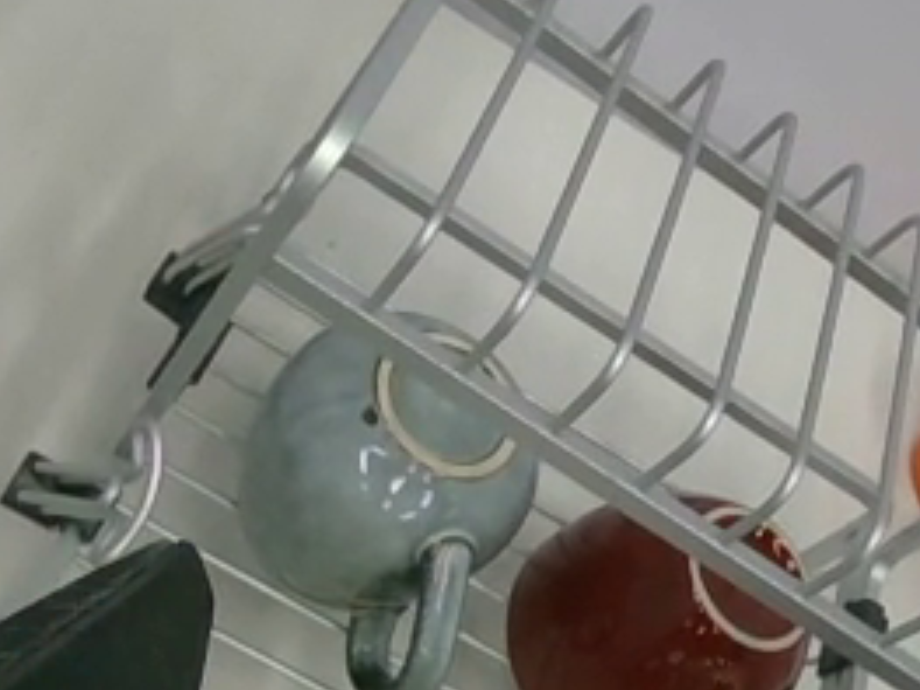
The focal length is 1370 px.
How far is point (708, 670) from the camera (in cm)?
47.4
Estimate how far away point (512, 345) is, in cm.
65.0
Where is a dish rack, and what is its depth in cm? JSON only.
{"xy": [701, 316], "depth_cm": 73.4}
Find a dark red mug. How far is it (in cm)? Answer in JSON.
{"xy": [655, 667], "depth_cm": 47.7}
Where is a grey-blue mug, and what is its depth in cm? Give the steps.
Position in the image: (383, 485)
Opposite edges: (247, 458), (469, 569)
Size in pixels = sqrt((469 - 247)**2 + (569 - 458)**2) = 248 px
Physical size ~ 8.2 cm
Depth = focal length * physical size / size in pixels = 1370 * 8.2 / 248 = 45.3 cm
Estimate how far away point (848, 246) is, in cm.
47.1
